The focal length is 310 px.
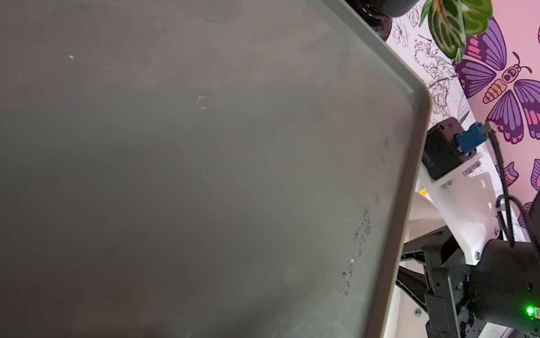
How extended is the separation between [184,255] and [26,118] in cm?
6.1

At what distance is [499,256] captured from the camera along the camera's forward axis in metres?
0.180

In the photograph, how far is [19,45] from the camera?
11.9 centimetres

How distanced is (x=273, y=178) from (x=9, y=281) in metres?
0.088

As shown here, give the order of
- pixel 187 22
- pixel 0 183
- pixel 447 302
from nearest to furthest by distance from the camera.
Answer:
pixel 0 183
pixel 187 22
pixel 447 302

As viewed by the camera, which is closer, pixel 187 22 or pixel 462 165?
pixel 187 22

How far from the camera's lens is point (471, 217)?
0.620ft

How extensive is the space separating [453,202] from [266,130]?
136 millimetres

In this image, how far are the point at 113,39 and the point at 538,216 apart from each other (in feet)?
0.625

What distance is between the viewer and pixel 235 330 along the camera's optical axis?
0.367ft

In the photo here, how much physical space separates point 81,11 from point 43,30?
14mm

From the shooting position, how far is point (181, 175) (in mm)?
125

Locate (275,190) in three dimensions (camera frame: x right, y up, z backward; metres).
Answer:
(0.003, -0.009, -0.138)

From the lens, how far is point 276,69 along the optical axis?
0.159 m

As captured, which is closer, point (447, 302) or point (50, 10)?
point (50, 10)

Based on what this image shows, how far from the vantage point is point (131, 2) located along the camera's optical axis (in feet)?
0.458

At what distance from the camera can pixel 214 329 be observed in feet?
0.360

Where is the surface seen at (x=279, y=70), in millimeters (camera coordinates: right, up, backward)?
(6, 44, -159)

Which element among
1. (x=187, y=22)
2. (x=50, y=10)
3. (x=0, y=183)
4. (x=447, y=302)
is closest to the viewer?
(x=0, y=183)

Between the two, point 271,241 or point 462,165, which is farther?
point 462,165

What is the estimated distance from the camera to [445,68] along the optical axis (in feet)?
2.025

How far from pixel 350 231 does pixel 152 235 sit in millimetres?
85

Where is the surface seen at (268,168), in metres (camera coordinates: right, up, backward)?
(0.001, 0.000, -0.140)
